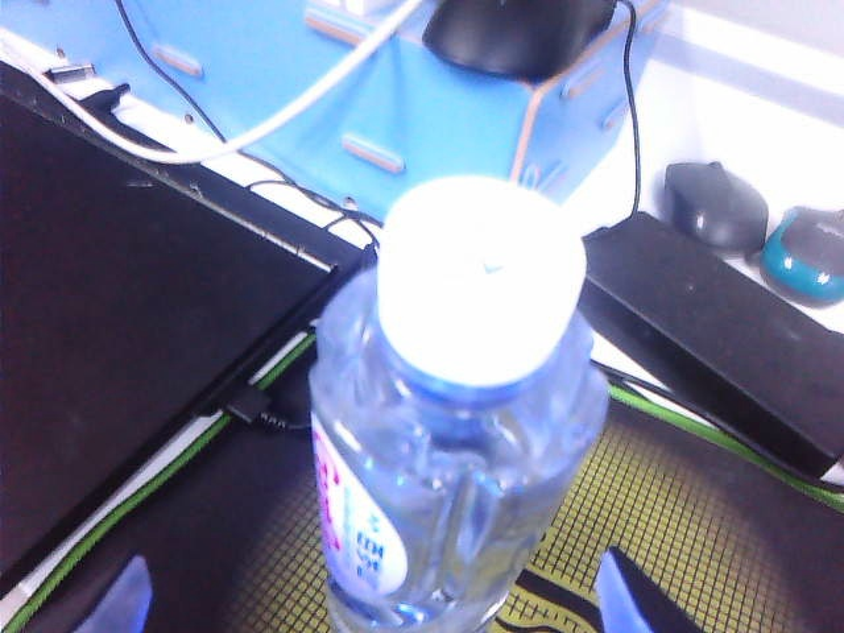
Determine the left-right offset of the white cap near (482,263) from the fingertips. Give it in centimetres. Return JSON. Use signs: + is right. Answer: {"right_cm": 1.6}
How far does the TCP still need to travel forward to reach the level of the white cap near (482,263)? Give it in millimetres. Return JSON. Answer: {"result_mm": 18}
